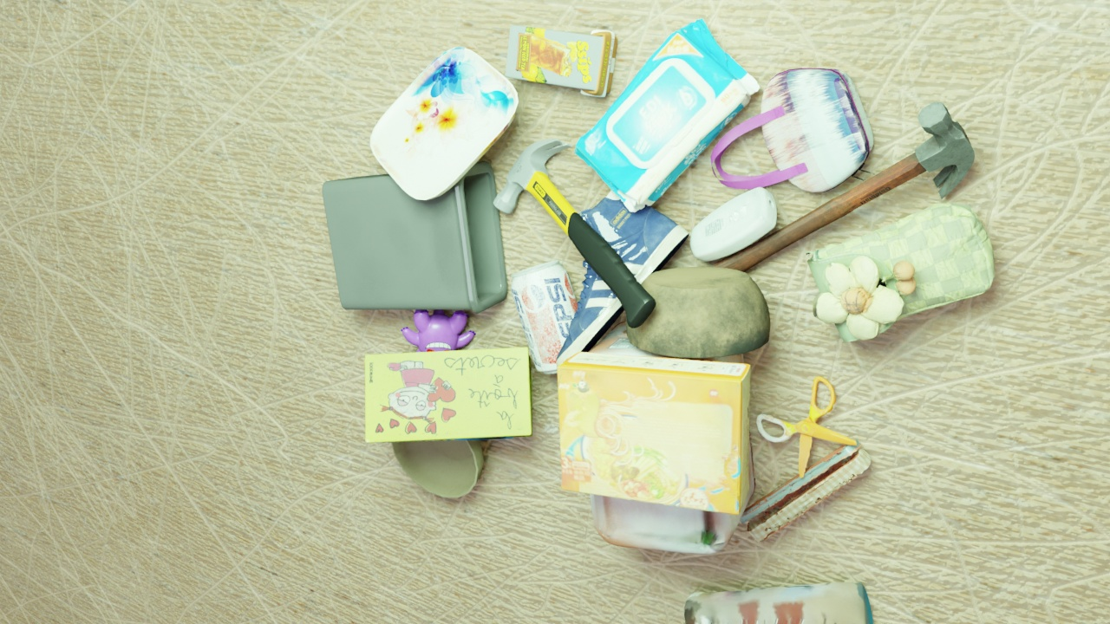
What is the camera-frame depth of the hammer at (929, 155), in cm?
87.9
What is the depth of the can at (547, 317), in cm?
104.4
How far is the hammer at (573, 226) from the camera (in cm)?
93.4
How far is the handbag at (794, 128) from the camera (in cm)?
88.9
